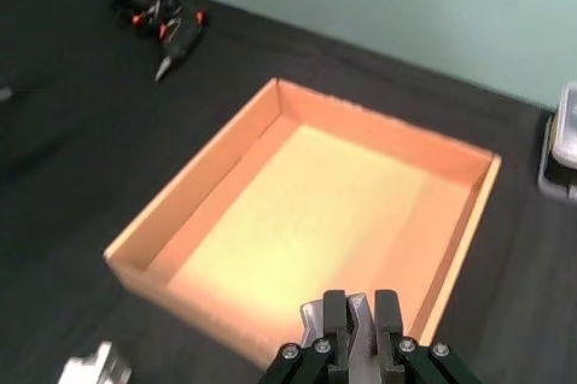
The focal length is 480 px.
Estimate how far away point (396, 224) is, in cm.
36.0
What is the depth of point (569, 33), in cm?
67.1
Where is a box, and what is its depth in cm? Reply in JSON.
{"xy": [318, 193], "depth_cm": 37.9}
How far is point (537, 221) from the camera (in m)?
0.365
